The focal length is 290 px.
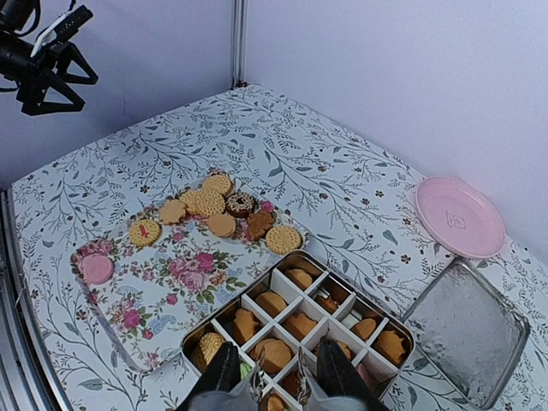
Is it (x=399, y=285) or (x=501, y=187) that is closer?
(x=399, y=285)

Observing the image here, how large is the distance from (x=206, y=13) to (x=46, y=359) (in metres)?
0.800

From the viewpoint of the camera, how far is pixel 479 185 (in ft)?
1.601

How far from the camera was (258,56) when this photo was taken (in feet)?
2.478

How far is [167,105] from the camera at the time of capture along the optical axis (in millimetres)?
733

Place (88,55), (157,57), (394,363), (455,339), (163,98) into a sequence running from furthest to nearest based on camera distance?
(163,98), (157,57), (88,55), (455,339), (394,363)

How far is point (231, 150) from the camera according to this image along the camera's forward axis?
0.560 m

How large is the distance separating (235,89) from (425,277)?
0.670m

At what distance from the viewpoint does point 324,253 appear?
1.328ft

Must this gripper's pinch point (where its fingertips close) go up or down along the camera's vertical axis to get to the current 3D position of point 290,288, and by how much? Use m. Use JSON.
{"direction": "down", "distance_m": 0.040}

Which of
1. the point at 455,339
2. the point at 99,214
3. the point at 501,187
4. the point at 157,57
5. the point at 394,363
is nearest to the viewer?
the point at 394,363

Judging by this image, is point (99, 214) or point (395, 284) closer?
point (395, 284)

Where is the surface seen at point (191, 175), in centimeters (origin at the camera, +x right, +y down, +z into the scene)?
(-14.7, -4.9, 49.8)

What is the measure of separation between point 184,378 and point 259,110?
0.593 metres

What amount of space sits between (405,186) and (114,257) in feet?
1.698

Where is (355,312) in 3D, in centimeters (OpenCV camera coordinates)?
(9.5, 12.7, 31.8)

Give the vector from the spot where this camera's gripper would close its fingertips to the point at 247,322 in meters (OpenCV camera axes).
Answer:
(-0.030, 0.071, 0.192)

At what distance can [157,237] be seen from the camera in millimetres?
391

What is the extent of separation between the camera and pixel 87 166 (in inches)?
19.60

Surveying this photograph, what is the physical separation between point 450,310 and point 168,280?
0.388 metres

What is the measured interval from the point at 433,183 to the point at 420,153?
84 mm

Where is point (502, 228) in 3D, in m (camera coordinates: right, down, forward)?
(0.427, 0.046, 0.433)

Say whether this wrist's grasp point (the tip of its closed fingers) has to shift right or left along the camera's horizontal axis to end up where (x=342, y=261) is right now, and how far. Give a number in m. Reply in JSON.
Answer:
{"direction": "right", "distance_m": 0.094}

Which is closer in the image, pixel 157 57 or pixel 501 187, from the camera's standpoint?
pixel 501 187

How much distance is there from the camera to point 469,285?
1.217 feet

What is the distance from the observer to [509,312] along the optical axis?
1.095 feet

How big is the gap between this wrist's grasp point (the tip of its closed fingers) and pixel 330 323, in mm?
214
